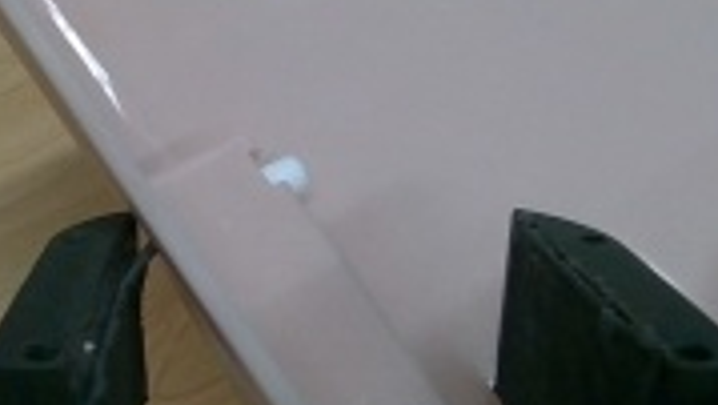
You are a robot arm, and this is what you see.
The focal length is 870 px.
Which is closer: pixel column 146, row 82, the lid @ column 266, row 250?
the lid @ column 266, row 250

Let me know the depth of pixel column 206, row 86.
approximately 13.6 centimetres

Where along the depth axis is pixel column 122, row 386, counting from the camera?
approximately 8.1 centimetres

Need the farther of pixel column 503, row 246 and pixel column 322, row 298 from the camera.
pixel column 503, row 246

